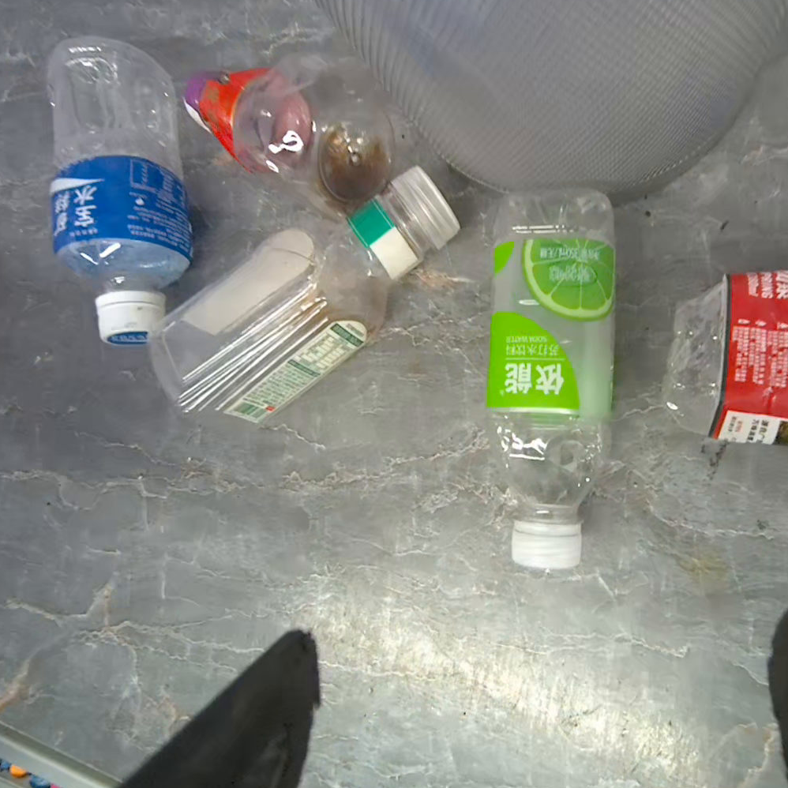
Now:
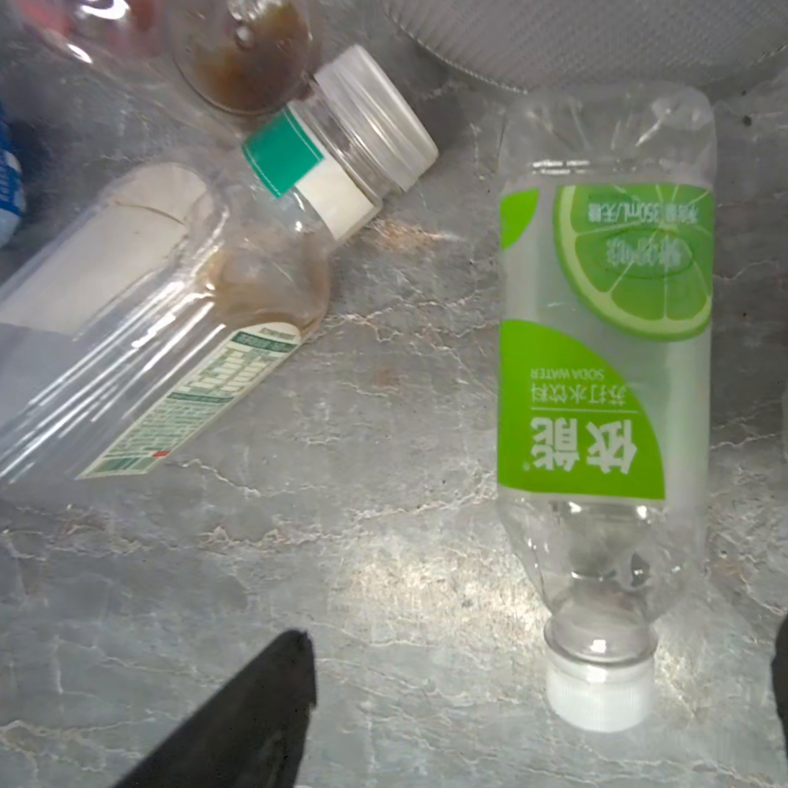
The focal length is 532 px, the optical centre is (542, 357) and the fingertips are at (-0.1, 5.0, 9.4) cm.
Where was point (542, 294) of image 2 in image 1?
[515, 296]
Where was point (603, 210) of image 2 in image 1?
[548, 251]
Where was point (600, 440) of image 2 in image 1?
[543, 375]
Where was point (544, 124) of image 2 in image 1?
[520, 210]
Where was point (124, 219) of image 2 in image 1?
[276, 256]
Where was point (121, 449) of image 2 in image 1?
[252, 396]
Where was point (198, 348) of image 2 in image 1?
[312, 330]
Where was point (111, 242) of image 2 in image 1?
[269, 267]
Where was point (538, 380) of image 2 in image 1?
[510, 343]
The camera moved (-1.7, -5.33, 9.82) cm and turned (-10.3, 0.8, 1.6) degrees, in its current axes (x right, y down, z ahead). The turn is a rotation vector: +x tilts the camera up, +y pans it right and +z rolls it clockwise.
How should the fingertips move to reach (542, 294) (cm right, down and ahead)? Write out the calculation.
In image 1: (515, 296)
Lens distortion: small
Corrected for the turn = (515, 296) rotated by (10.3, -0.8, -1.6) degrees = (503, 197)
Parallax in y = 197 - 294 = -97 px
Pixels from centre = 197 - 357 = -160 px
Depth = (focal length * move down - pixels from centre * move ahead) / parallax = (532 * (-5.33) - (-160) * 9.82) / (-97) = (-2835.56 - (-1571.2)) / (-97) = -1264.36 / (-97) = 13.0 cm
Right of the camera = (x - centre x) * depth / focal length = (542 - 542) * 13.0 / 532 = 0.0 cm
Down from the camera = (y - centre y) * depth / focal length = (294 - 357) * 13.0 / 532 = -1.5 cm
From the fingertips = (right, down, depth) - fingertips = (0.0, -1.5, 13.0) - (-0.1, 5.0, 9.4) = (0.1, -6.5, 3.6) cm
Is that point where the fingertips would close? no
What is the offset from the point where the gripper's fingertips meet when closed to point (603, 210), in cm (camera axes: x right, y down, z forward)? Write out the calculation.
In image 1: (548, 251)
Lens distortion: small
Corrected for the turn = (548, 251) rotated by (10.3, -0.8, -1.6) degrees = (536, 147)
Parallax in x = 536 - 603 = -67 px
Pixels from centre = 536 - 542 = -6 px
Depth = (focal length * move right - pixels from centre * move ahead) / parallax = (532 * (-1.7) - (-6) * 9.82) / (-67) = (-904.4 - (-58.92)) / (-67) = -845.48 / (-67) = 12.6 cm
Right of the camera ~ 1.4 cm
Down from the camera ~ -3.3 cm
From the fingertips = (right, down, depth) - fingertips = (1.4, -3.3, 12.6) - (-0.1, 5.0, 9.4) = (1.5, -8.3, 3.2) cm
Is that point where the fingertips would close? no
